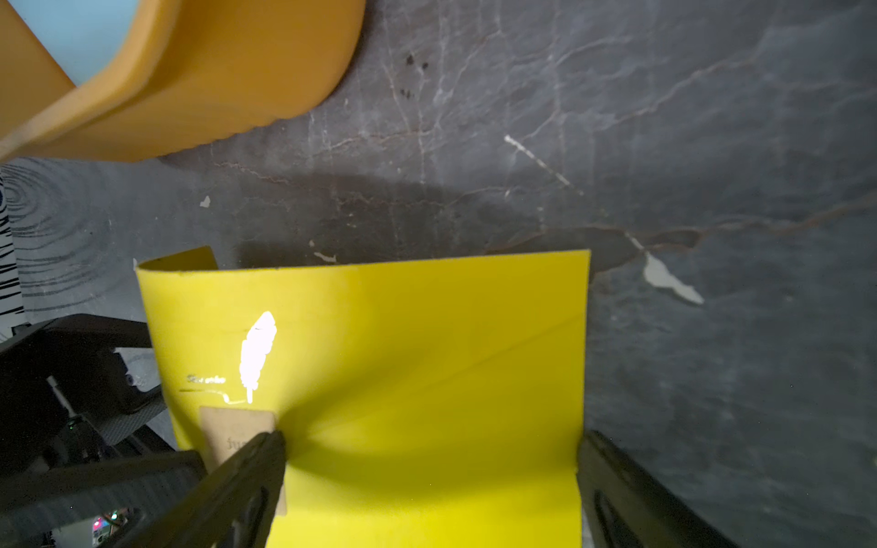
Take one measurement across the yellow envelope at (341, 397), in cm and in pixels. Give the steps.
Actual size: about 13.8 cm
Opposite edges: (165, 396), (582, 400)
Size in the image = sqrt((582 - 165)^2 + (400 - 396)^2) = 417 px
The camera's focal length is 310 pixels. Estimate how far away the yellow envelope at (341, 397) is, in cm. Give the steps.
Distance from the camera = focal length * actual size / size in the image = 310 * 13.8 / 417 = 10.3 cm
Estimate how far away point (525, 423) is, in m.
0.094
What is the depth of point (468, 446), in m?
0.096
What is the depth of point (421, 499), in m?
0.099
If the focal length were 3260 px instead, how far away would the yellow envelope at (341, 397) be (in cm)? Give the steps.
Distance from the camera = focal length * actual size / size in the image = 3260 * 13.8 / 417 = 107.9 cm
